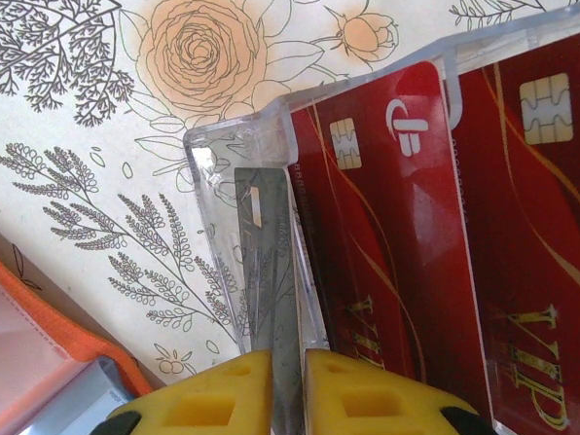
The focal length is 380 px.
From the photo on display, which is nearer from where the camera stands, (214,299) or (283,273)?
(283,273)

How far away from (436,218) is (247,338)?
0.10 meters

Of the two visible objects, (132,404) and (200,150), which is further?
(200,150)

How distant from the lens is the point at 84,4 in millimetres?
120

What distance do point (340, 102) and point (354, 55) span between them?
6.2 cm

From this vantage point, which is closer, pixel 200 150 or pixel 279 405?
pixel 279 405

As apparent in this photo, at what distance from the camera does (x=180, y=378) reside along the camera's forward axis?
0.14m

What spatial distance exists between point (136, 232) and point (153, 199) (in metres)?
0.01

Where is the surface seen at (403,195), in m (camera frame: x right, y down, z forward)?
(0.020, -0.004, 0.067)

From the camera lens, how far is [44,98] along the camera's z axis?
0.401ft

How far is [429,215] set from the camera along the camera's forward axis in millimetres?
63

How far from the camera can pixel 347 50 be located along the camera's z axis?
0.13m

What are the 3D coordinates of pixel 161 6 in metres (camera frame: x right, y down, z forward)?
(-0.042, -0.068, 0.122)

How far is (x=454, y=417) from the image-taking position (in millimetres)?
60

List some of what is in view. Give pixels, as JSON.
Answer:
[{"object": "upright credit card", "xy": [272, 271]}, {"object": "clear rack", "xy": [204, 155]}]

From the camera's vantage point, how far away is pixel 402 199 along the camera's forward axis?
0.07 meters

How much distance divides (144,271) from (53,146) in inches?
2.04

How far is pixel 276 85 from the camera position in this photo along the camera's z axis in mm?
129
